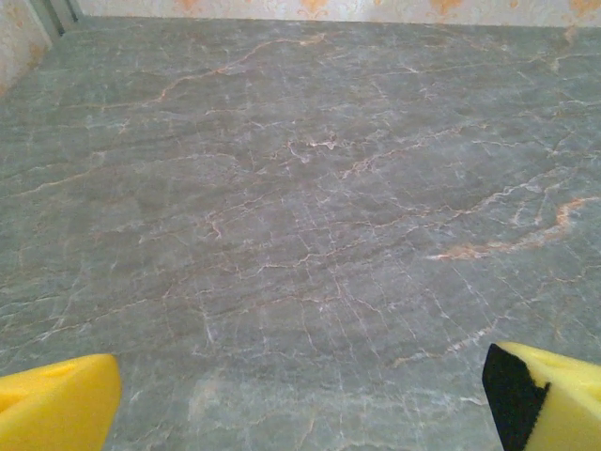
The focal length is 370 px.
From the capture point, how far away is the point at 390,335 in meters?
0.190

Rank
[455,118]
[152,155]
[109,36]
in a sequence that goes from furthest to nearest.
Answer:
[109,36]
[455,118]
[152,155]

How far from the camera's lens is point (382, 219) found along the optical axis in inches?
9.36

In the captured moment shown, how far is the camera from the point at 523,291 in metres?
0.205

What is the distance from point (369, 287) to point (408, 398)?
6.0 centimetres

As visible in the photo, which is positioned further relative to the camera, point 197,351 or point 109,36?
point 109,36

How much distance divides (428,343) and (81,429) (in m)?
0.158

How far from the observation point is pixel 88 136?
0.295 m

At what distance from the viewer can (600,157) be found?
271mm

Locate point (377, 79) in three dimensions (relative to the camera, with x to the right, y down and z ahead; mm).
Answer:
(76, -136, 340)

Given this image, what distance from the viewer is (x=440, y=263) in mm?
217

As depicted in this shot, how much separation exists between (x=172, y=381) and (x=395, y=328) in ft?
0.378

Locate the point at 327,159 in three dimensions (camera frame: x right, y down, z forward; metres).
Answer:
(0.023, -0.050, 0.273)

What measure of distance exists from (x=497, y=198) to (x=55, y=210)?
29.7 centimetres

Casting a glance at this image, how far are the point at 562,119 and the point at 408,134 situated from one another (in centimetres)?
13.1

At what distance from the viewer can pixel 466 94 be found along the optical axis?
1.059 feet

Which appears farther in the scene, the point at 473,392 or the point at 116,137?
the point at 116,137

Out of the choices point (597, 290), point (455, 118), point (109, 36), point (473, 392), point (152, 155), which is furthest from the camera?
point (109, 36)

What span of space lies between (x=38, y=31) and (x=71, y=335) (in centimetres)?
38.3

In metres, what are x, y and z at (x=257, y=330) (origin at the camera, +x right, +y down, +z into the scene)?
(-0.020, 0.054, 0.193)

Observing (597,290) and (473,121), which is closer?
(597,290)

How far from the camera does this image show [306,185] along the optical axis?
0.257 m

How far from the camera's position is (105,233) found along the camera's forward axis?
0.234 m
